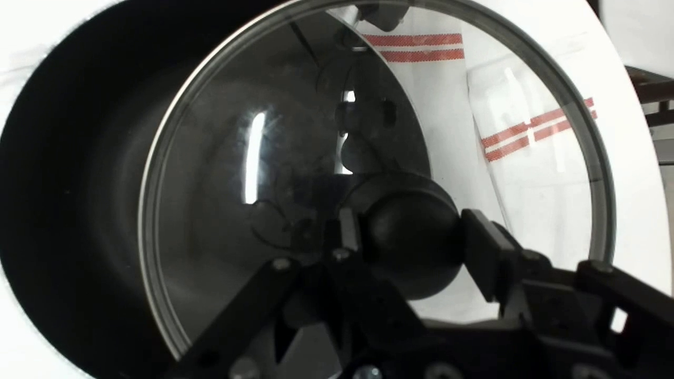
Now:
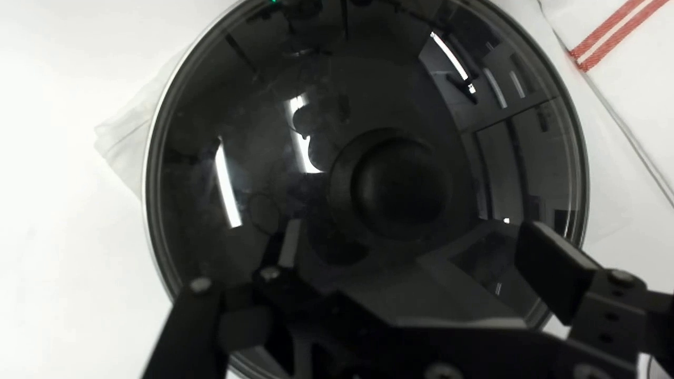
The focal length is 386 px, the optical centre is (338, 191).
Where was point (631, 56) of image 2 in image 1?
[529, 161]
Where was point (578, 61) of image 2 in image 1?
[486, 150]
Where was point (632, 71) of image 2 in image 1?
[527, 174]
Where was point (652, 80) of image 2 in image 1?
[541, 187]
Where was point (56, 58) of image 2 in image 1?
out of view
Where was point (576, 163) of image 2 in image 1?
hidden
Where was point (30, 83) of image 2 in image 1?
out of view
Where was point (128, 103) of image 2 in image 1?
[42, 37]
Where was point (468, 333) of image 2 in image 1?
on the gripper
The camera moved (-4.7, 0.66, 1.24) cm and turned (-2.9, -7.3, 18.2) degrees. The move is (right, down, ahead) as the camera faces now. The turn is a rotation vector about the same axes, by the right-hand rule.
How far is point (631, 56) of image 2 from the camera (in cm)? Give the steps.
Match in image 1: (529, 161)
Lens distortion: small
Without the rotation = (529, 161) rotated by (2.9, 7.3, -18.2) degrees = (572, 67)
Parallax in x = 572 - 631 = -59 px
Pixels from centre = 572 - 338 = 234 px
Depth = (focal length * move right - pixels from centre * move ahead) / parallax = (386 * (-4.7) - 234 * 1.24) / (-59) = (-1814.2 - 290.16) / (-59) = -2104.36 / (-59) = 35.7 cm
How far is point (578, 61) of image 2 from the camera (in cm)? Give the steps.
Match in image 1: (486, 150)
Lens distortion: small
Without the rotation = (486, 150) rotated by (2.9, 7.3, -18.2) degrees = (521, 72)
Parallax in x = 521 - 578 = -57 px
Pixels from centre = 521 - 338 = 183 px
Depth = (focal length * move right - pixels from centre * move ahead) / parallax = (386 * (-4.7) - 183 * 1.24) / (-57) = (-1814.2 - 226.92) / (-57) = -2041.12 / (-57) = 35.8 cm
